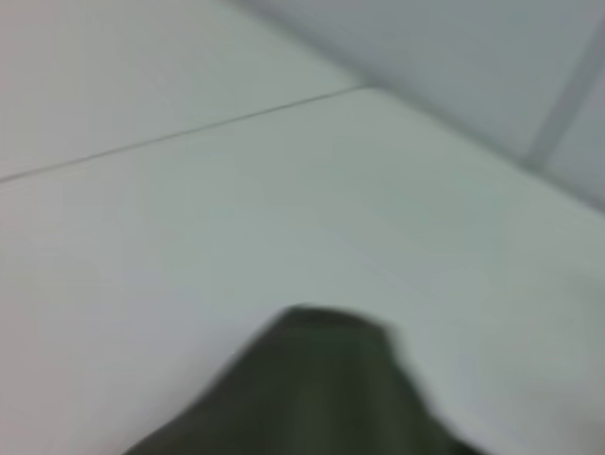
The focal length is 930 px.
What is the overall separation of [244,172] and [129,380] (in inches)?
10.19

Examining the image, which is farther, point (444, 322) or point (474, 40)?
point (474, 40)

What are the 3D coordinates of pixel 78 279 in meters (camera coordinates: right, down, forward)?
(-0.113, 0.026, 0.479)

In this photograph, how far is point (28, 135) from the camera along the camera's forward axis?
59.1 cm

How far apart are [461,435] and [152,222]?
0.704ft

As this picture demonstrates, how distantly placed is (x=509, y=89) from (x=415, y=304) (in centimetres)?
34.6

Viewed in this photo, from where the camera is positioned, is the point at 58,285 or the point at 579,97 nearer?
the point at 58,285

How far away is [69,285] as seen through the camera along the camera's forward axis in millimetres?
471

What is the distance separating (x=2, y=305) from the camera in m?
0.441

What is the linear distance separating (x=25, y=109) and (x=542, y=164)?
46.9 centimetres

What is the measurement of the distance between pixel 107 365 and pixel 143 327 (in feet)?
0.124

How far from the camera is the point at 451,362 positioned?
0.535 meters

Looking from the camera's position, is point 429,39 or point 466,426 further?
point 429,39

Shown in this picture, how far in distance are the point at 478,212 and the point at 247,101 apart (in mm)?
211

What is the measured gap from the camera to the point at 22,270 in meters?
0.469

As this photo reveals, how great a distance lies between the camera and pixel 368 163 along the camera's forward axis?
75.5 cm

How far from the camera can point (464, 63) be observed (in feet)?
2.842

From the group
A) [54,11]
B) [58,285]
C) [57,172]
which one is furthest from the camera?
[54,11]

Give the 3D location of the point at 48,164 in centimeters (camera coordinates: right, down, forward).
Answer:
(-15.4, -3.8, 56.8)

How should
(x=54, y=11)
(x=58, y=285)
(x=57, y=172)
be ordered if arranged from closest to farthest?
(x=58, y=285), (x=57, y=172), (x=54, y=11)

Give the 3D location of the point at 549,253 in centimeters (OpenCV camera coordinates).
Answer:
(19.2, 2.0, 72.4)

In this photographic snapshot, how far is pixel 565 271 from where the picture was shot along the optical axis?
0.702 metres

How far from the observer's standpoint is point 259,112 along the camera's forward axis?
765mm
